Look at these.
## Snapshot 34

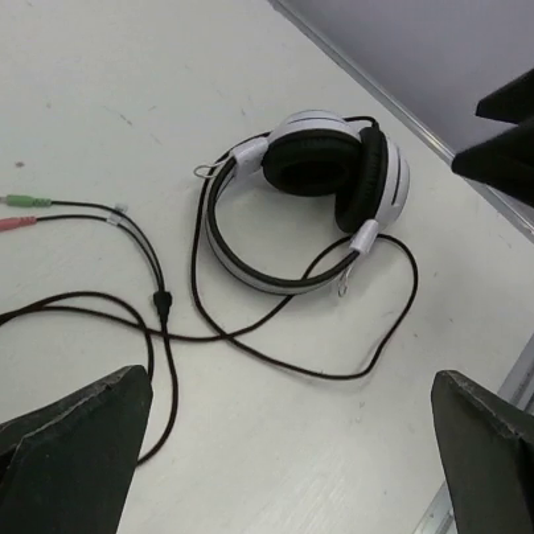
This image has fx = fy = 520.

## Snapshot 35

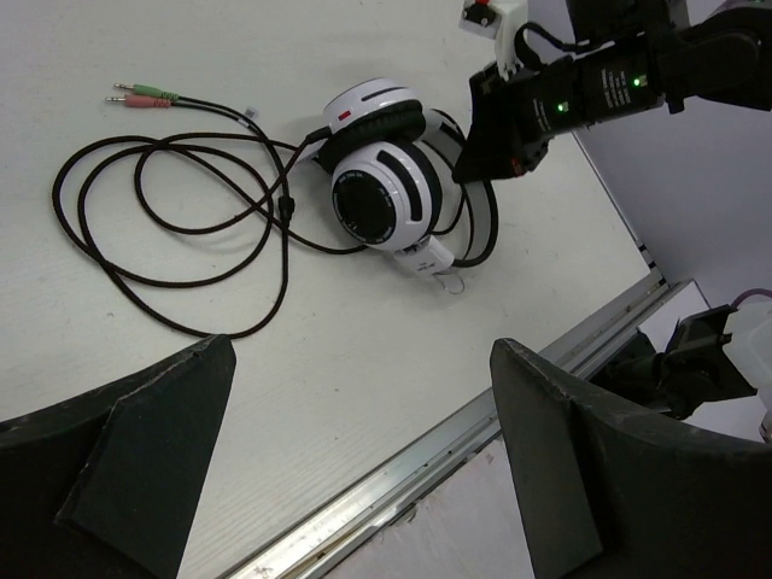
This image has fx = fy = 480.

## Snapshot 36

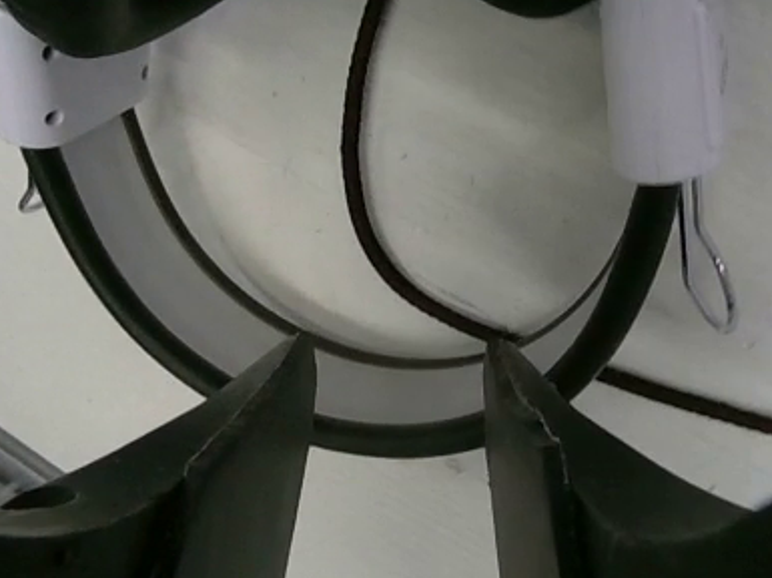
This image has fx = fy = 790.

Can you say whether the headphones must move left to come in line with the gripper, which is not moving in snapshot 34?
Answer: yes
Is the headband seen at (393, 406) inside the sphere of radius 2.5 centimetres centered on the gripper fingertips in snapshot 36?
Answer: no
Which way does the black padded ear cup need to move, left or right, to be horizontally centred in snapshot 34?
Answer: left
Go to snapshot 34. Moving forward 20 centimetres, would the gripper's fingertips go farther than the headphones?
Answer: no
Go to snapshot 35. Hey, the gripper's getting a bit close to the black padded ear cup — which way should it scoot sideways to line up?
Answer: right
